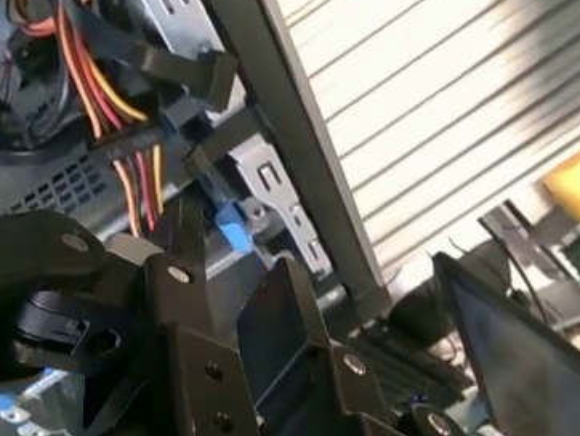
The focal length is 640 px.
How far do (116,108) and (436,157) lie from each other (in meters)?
0.393

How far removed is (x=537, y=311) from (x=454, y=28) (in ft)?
2.323

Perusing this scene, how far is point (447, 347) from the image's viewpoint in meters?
1.037

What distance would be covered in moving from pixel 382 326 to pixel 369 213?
33.7 centimetres

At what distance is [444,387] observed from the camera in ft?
3.492

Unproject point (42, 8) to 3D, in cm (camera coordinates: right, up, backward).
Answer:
(-10.2, 8.7, -25.9)

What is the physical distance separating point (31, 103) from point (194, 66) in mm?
162

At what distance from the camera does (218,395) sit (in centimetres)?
8.3

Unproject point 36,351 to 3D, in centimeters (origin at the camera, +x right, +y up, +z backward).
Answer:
(-4.1, -2.1, -9.7)

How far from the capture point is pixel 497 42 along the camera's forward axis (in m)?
0.479

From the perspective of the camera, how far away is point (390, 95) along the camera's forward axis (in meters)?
0.457

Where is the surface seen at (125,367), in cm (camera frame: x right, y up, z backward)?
(-2.8, -2.6, -10.5)

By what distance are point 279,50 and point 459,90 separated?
34.9 centimetres

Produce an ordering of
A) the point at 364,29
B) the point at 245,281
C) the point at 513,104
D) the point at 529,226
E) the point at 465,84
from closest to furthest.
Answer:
1. the point at 245,281
2. the point at 364,29
3. the point at 465,84
4. the point at 513,104
5. the point at 529,226

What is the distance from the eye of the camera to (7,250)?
92 millimetres

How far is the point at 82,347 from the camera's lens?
0.100 m

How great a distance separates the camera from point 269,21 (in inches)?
6.33

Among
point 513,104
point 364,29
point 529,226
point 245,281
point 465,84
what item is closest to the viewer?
point 245,281

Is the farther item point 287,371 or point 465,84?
point 465,84

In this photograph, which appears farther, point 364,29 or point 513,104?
point 513,104

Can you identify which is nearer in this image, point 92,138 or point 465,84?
point 92,138

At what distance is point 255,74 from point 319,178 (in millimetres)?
49

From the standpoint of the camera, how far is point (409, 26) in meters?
0.426
